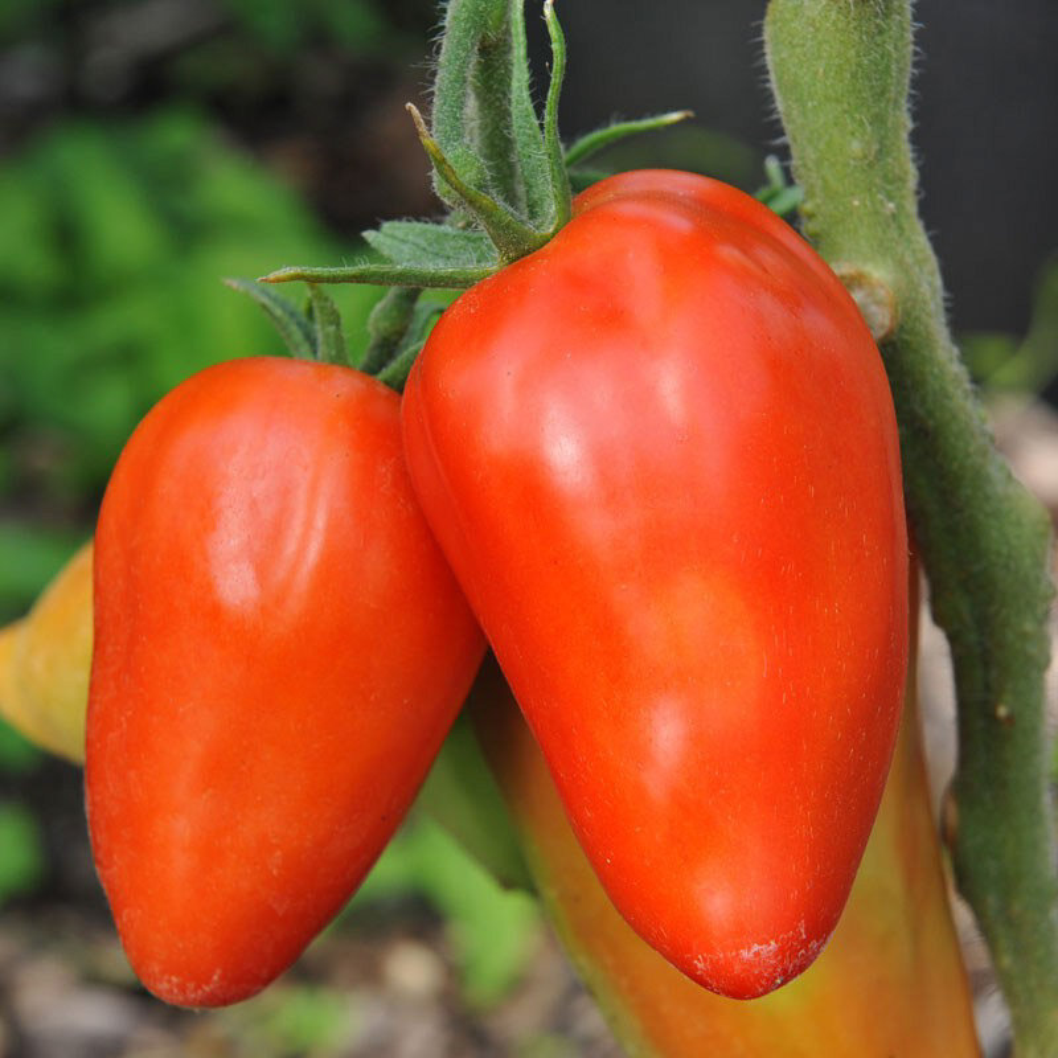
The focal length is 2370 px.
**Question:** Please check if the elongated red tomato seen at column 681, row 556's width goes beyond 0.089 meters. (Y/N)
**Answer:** N

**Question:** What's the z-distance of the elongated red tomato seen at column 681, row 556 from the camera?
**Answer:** Looks like 26.4 centimeters.

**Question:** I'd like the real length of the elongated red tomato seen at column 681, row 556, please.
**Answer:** 9.2 centimeters.

